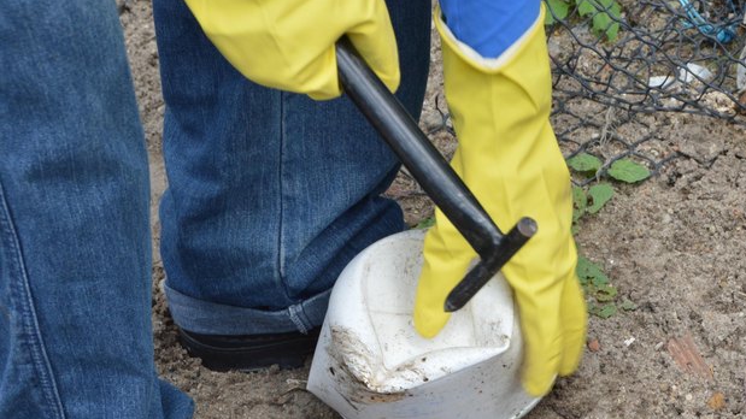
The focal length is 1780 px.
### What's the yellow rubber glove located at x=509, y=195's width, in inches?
4.2 in, roughly.

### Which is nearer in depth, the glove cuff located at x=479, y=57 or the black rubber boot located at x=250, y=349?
The glove cuff is closer to the camera.

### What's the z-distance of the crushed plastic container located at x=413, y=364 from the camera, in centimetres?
142.9 cm or so.

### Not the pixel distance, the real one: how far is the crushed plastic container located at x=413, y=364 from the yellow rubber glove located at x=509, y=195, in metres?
I'd say 0.158 m.

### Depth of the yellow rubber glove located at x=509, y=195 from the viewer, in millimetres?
I'd say 1398 mm.

